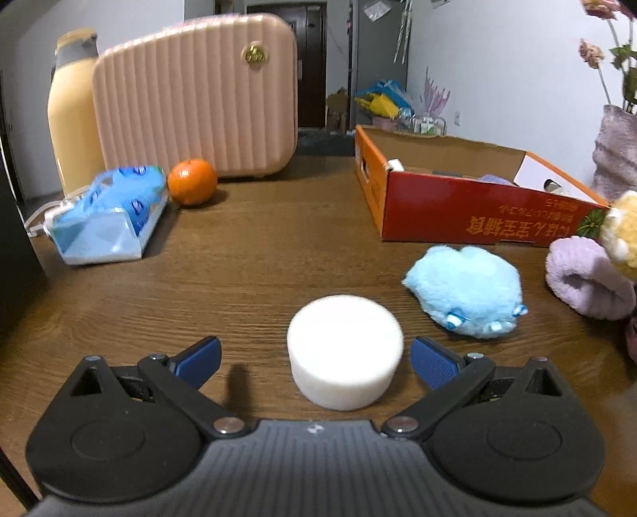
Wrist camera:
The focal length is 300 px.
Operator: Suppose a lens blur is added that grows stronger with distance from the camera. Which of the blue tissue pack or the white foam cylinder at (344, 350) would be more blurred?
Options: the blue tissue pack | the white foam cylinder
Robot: the blue tissue pack
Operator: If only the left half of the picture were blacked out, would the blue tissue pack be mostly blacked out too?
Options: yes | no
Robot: yes
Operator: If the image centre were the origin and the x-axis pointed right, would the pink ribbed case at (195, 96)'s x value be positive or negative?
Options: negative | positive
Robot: negative
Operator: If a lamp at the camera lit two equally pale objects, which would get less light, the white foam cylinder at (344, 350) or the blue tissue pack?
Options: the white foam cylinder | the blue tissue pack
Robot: the blue tissue pack
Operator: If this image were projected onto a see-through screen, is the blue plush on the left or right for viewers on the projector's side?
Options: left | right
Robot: right
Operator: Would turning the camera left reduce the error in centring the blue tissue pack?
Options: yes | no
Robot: yes
